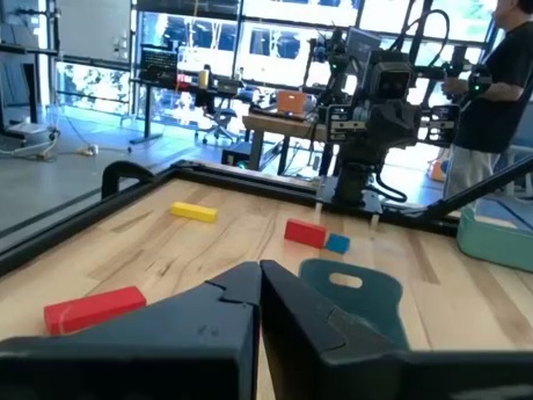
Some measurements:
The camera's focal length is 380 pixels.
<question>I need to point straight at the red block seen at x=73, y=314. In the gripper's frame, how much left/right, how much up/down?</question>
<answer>Move the gripper 14.7 centimetres left and 14.9 centimetres down.</answer>
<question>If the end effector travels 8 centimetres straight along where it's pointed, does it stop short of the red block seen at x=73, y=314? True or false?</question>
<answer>True.</answer>
